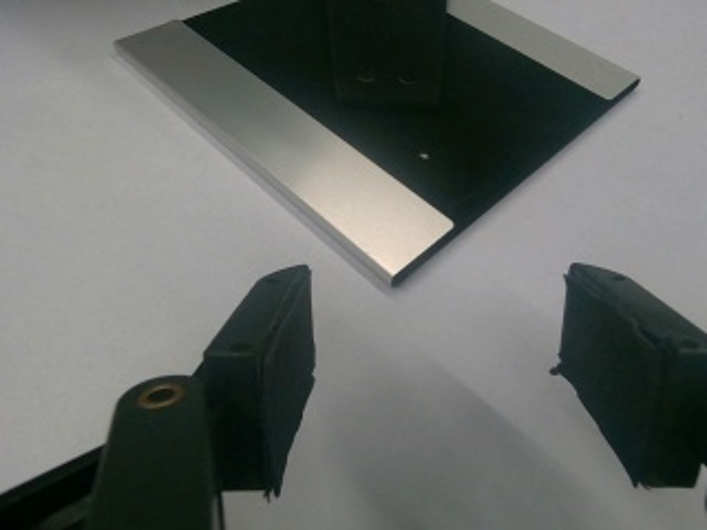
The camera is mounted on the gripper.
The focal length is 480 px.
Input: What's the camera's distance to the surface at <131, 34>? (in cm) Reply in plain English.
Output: 21.6cm or so.
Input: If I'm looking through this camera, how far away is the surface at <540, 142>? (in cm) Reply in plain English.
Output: 17.8cm from the camera.
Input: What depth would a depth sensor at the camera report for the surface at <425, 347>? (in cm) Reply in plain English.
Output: 13.1cm.
